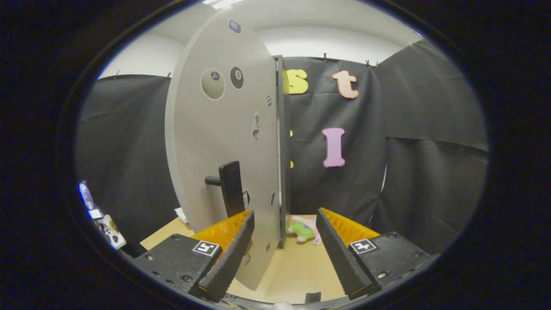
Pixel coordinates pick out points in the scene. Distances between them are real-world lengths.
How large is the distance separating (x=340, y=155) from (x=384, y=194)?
0.52 m

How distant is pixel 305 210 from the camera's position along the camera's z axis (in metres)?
1.01

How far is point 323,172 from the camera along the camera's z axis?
3.086 feet

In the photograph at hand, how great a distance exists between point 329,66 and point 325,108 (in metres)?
0.43

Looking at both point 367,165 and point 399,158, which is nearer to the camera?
point 399,158

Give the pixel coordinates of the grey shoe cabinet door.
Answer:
[216, 142]

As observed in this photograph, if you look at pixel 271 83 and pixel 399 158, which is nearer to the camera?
pixel 271 83

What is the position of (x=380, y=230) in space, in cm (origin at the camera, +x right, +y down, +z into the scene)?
(81.8, 68.0, 68.7)

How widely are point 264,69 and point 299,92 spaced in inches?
25.30

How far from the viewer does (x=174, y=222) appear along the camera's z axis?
0.65 meters

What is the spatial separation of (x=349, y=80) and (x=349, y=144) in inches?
21.84

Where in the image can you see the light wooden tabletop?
[298, 268]

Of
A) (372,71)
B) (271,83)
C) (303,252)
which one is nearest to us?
(271,83)

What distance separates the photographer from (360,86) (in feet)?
2.50

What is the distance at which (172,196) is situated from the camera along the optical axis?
3.215ft

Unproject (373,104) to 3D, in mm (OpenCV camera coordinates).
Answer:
(702, -425, 763)

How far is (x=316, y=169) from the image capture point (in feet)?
3.10

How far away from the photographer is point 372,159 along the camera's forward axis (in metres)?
0.83

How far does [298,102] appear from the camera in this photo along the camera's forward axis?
89.4cm
